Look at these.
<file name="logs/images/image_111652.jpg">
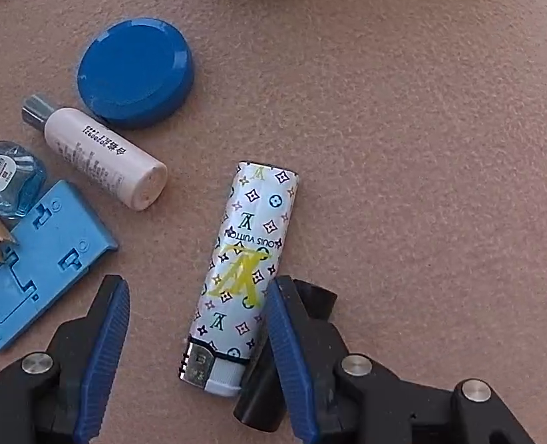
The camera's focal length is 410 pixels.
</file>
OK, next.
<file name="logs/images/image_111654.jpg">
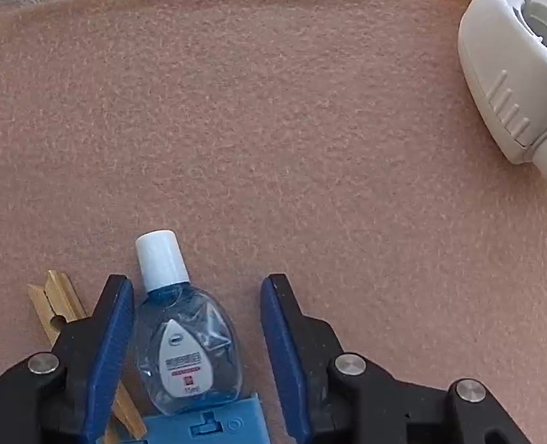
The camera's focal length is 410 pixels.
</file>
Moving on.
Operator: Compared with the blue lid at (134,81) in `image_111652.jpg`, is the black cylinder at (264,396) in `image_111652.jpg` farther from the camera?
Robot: nope
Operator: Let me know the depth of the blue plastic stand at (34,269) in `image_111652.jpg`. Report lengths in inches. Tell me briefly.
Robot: The camera is 5.6 inches from the blue plastic stand at (34,269) in `image_111652.jpg`.
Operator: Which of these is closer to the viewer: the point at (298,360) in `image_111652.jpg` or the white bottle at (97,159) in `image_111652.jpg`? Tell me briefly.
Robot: Pretty sure it's the point at (298,360) in `image_111652.jpg`.
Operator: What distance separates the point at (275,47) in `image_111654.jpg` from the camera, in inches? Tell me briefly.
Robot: I'd estimate 5.7 inches.
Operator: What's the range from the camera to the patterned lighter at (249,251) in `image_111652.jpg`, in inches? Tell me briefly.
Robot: The depth is 5.5 inches.
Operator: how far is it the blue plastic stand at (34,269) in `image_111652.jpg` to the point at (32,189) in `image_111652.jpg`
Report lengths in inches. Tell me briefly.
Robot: Close to 1.3 inches.
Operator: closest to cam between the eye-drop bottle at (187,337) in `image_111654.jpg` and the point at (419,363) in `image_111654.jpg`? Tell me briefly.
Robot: Should be the eye-drop bottle at (187,337) in `image_111654.jpg`.
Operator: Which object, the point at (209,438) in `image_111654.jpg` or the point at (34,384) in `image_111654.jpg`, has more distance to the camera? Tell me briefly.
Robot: That would be the point at (209,438) in `image_111654.jpg`.
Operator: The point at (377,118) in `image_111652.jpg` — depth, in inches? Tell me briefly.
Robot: I'd estimate 6.2 inches.
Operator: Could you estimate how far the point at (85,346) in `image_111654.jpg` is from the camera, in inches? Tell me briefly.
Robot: Depth: 3.2 inches.
